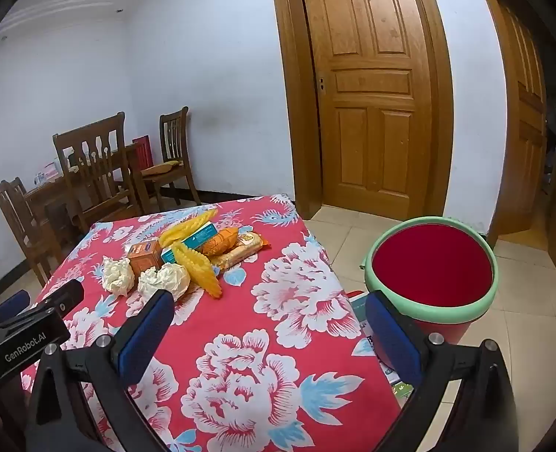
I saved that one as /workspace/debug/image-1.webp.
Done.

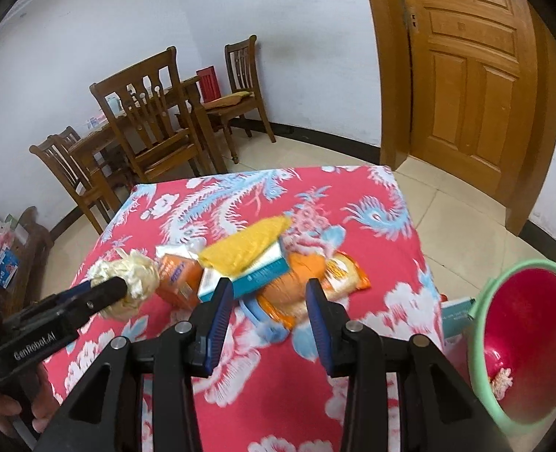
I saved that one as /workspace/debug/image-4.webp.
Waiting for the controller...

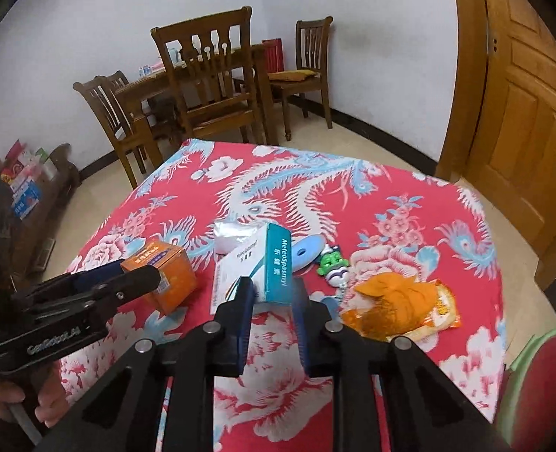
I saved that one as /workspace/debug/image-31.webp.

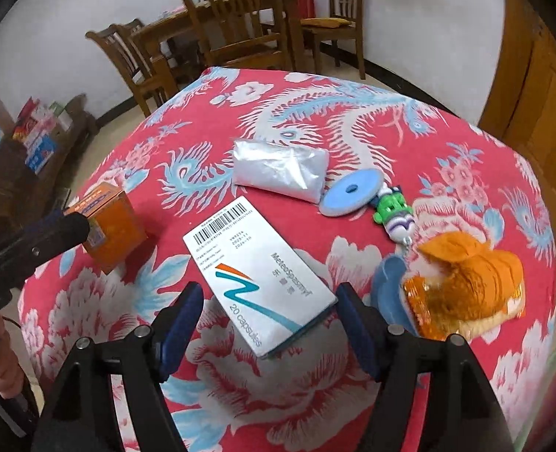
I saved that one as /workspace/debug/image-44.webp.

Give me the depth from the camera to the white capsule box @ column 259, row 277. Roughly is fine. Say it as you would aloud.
twelve centimetres

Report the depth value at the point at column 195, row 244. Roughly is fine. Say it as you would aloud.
thirteen centimetres

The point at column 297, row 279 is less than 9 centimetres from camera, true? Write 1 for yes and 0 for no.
0

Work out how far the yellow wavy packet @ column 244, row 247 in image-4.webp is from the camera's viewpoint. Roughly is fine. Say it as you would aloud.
twenty centimetres

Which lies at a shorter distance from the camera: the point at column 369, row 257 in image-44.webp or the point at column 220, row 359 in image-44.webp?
the point at column 220, row 359 in image-44.webp

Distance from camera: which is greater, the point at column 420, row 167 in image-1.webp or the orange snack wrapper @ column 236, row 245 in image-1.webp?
the point at column 420, row 167 in image-1.webp

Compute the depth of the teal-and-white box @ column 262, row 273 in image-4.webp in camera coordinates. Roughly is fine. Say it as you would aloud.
nineteen centimetres

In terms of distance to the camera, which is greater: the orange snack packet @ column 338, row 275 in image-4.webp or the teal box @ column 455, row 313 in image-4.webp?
the teal box

